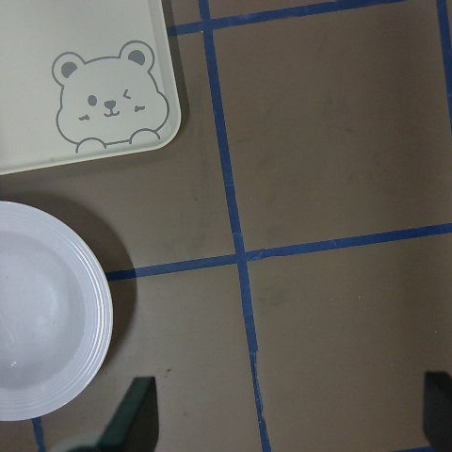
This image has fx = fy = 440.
How far from the camera would you say the tray at (55,85) is? [m] Tell me briefly. -> Its depth is about 0.44 meters.
Project the fingertip-to-plate at (23,311) vector onto the approach axis: how long is it? [m] Tell me briefly. -> Roughly 0.30 meters ahead of the tips.
how much do i slide the jaws over and up or down so they're lined up on the tray at (55,85)
[m] Answer in a sentence. -> 0.22 meters to the left and 0.17 meters up should do it.
Where's the plate at (23,311) relative to the claw, left or right? Tell me briefly. -> The plate at (23,311)? left.
